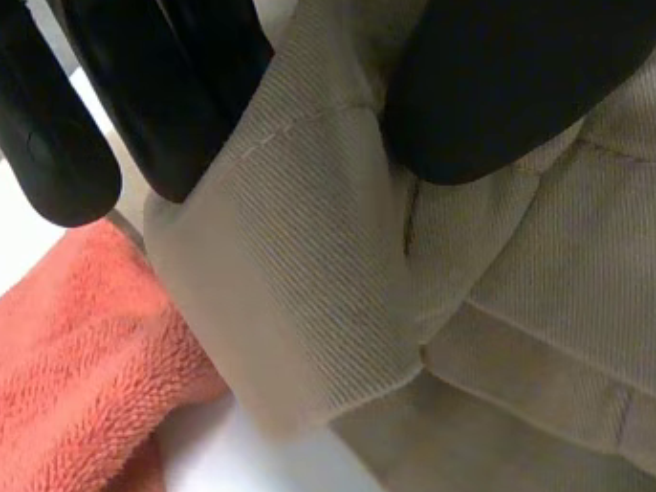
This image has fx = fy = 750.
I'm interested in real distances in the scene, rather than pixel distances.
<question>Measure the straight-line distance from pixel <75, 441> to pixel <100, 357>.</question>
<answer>Roughly 25 mm in a straight line.</answer>
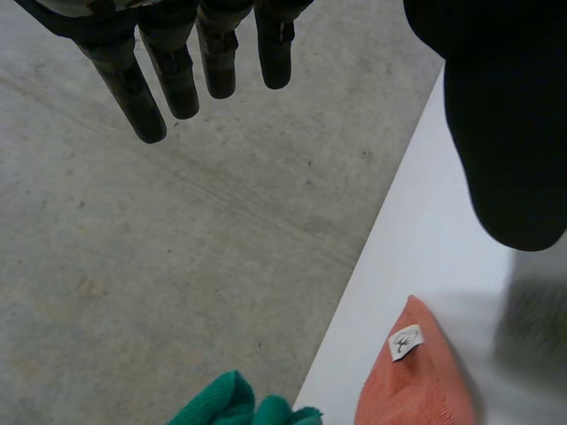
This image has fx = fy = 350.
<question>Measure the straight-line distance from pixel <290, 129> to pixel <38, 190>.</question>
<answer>Roughly 462 mm in a straight line.</answer>
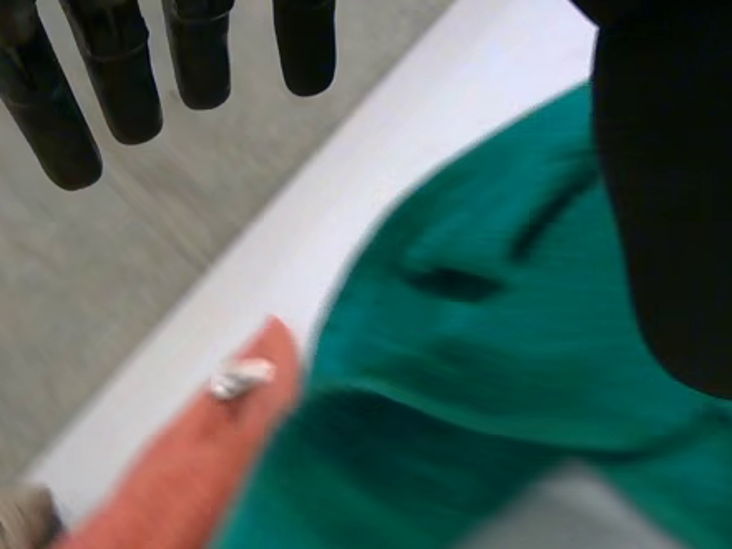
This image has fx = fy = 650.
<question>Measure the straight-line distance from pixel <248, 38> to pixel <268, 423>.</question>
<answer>Roughly 516 mm in a straight line.</answer>
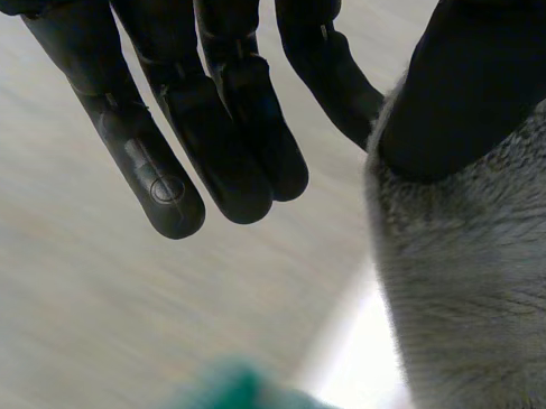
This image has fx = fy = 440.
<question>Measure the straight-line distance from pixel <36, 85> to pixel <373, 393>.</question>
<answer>Roughly 533 mm in a straight line.</answer>
